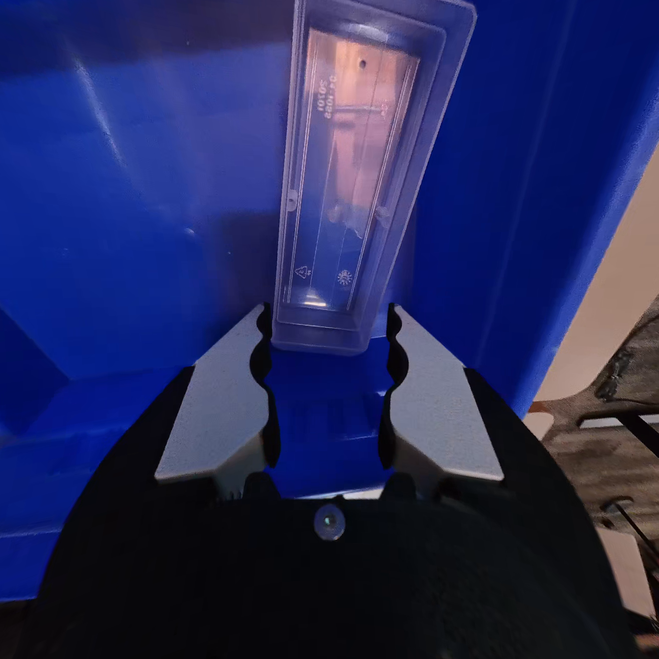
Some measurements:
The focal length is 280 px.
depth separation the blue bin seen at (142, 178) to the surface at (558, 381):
12 centimeters
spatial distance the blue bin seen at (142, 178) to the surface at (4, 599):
34 centimeters
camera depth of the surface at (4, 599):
22 centimeters
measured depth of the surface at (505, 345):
11 centimeters
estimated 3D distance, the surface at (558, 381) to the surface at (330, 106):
29 centimeters
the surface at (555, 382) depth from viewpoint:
26 centimeters
